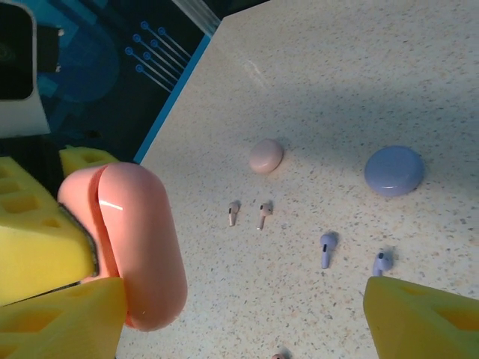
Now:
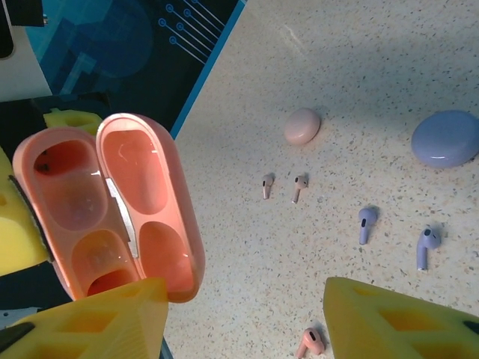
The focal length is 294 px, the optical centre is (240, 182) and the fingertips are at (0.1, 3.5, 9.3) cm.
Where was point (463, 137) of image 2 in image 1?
[407, 169]
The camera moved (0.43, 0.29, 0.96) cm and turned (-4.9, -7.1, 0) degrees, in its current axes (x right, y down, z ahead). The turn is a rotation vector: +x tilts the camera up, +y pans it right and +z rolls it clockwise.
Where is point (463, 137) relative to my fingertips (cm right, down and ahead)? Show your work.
In image 1: (407, 169)
Lens distortion: small
With the camera's turn undone = (407, 169) rotated by (4.9, 7.1, 0) degrees = (461, 141)
Disparity in y = 141 − 137 = 4 px, too small to triangulate
Estimated depth ≈ 22.1 cm
Right of the camera ≈ 17.0 cm
Down from the camera ≈ -3.5 cm
From the fingertips = (right, down, depth) − fingertips = (17.0, -3.5, 22.1) − (0.1, 3.5, 9.3) = (16.9, -7.0, 12.8) cm
Between the fingers? no
